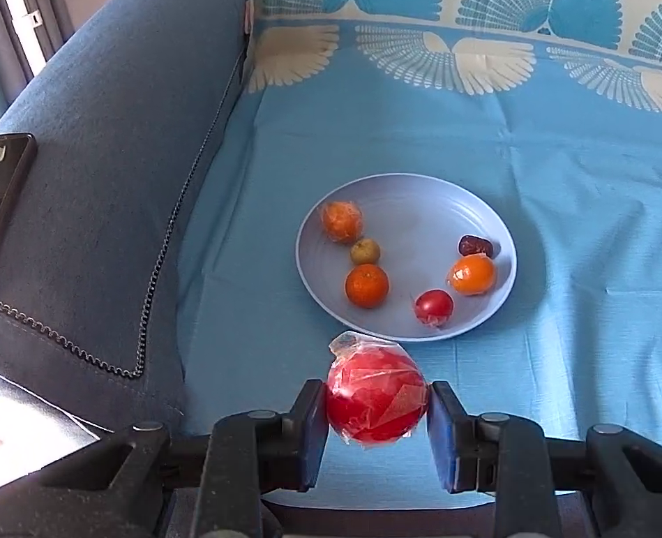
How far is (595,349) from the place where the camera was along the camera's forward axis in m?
0.41

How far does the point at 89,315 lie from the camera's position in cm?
32.7

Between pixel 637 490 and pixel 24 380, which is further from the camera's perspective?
pixel 24 380

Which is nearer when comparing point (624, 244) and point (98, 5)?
point (624, 244)

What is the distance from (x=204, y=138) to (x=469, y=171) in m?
0.30

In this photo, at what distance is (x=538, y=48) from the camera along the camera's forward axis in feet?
2.33

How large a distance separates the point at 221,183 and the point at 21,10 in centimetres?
53.4

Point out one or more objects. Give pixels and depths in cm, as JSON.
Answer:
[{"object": "blue patterned cloth", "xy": [605, 165], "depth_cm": 55.9}, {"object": "pale blue plate", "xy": [431, 199], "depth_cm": 51.5}]

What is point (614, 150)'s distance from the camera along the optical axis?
575 millimetres

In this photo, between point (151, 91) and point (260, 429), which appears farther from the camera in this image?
point (151, 91)

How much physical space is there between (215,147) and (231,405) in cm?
32.5

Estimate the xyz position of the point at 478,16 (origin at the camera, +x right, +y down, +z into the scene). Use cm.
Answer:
(21.8, -38.6, 70.2)

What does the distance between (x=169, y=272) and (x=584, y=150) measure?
494mm

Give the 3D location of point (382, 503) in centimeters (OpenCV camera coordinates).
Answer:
(3.5, 17.1, 35.1)

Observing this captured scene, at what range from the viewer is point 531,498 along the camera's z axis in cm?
7.0

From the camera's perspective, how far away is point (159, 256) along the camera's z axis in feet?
1.44

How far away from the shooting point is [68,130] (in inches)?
14.98

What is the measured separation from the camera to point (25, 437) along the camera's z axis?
1.160 ft
